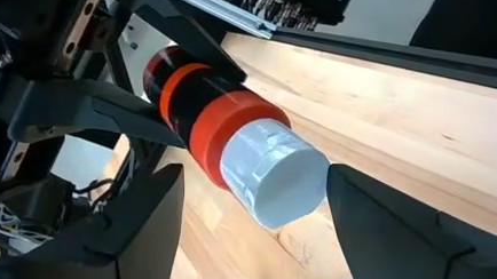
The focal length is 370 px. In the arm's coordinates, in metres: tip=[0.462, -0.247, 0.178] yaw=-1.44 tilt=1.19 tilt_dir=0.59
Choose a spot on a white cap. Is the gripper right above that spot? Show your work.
White cap: at (274, 167)
Spot straight below the gripper: (259, 177)
Gap right in the image ≈ 0.013 m
Gap up in the image ≈ -0.005 m (measured parallel to the ground, though from here the point appears above the landing spot)
Image right, in the arm's axes = (cos(yaw), sin(yaw)) = (cos(-1.44), sin(-1.44)) = (0.130, -0.991)
Image up, in the arm's axes = (-sin(yaw), cos(yaw)) = (0.991, 0.130)
Move = gap right × image right + gap up × image up = 0.013 × (0.130, -0.991) + (-0.005) × (0.991, 0.130) = (-0.003, -0.014) m
Target = tip + move = (0.462, -0.247) + (-0.003, -0.014) = (0.459, -0.261) m
Distance to move = √((-0.003)² + (-0.014)²) = 0.014 m
Lined up (within 0.02 m)? 0.014 < 0.02, so yes
